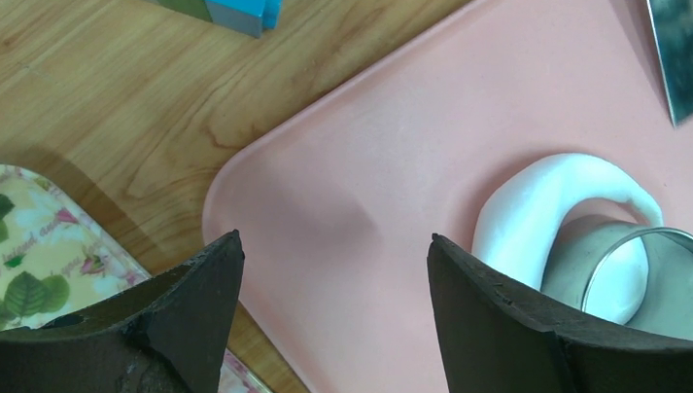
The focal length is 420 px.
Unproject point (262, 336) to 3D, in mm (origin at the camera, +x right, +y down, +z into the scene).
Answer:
(-37, 61, 184)

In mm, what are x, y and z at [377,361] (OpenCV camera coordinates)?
(14, 76, 195)

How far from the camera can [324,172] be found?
17.8 cm

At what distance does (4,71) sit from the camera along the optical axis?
0.149 meters

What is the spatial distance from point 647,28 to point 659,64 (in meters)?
0.018

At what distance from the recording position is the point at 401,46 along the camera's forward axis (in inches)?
7.00

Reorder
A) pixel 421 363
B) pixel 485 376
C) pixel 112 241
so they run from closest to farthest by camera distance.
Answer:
pixel 485 376, pixel 112 241, pixel 421 363

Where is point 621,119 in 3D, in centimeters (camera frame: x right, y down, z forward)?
(13.3, -3.7, 20.4)

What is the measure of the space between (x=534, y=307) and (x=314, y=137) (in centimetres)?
11.3

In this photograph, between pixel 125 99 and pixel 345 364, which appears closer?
pixel 125 99

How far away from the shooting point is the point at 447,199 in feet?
0.628

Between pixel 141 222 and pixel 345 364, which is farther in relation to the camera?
pixel 345 364

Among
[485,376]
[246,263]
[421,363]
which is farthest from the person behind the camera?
[421,363]

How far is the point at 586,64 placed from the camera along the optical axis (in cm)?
19.6

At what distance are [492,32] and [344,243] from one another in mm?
113

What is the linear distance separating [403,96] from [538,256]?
0.092 meters

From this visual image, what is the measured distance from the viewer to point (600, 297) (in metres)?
0.210

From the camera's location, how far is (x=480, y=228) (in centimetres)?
18.6

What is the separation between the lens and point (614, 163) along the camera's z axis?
207 millimetres

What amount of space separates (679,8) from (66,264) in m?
0.292

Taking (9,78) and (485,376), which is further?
(9,78)

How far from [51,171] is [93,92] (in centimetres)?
3.4

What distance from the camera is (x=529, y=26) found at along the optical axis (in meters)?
0.188
